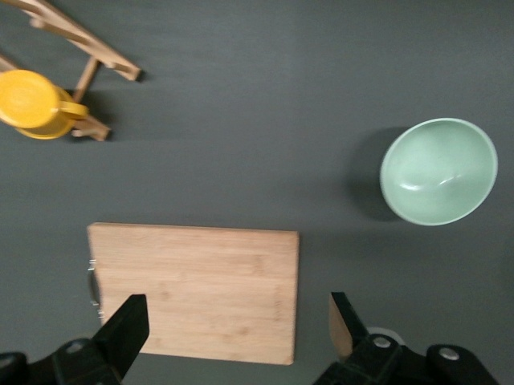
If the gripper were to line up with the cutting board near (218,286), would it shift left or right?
I'm going with left.
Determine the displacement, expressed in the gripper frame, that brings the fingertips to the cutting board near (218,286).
It's 5.5 centimeters left, 11.1 centimeters down and 32.2 centimeters forward in the gripper's frame.
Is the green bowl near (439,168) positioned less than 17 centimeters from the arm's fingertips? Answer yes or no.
no
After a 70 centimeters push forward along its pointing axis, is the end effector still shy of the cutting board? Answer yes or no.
no
